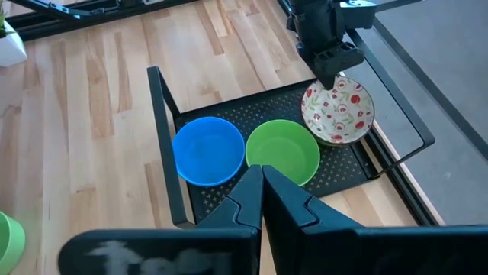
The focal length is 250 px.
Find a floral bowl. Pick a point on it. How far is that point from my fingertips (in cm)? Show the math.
Where the fingertips would meet: at (267, 179), depth ~ 10.9 cm
Floral bowl: at (340, 111), depth ~ 43.9 cm
Ahead = object depth - fingertip depth = 43.9 - 10.9 = 33.0 cm
Right of the fingertips ~ 16.2 cm
Down from the fingertips ~ -6.3 cm
Total distance = sqrt(ahead**2 + right**2 + down**2) = sqrt(33.0**2 + 16.2**2 + (-6.3)**2) = 37.3 cm
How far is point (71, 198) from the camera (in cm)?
42.5
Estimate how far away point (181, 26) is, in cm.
61.3
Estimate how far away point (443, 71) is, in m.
1.617
